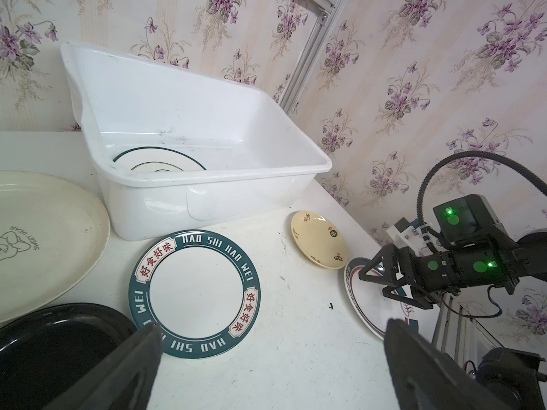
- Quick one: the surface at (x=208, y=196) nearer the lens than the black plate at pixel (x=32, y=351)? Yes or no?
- no
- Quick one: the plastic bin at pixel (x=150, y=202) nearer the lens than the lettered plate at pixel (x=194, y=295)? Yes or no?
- yes
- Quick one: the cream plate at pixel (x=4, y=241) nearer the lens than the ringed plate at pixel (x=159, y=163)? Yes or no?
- yes
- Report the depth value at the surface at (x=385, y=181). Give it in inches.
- Looks like 27.3 inches.
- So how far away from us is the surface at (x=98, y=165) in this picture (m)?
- It's roughly 0.230 meters from the lens.
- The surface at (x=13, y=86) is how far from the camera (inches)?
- About 14.8 inches from the camera.
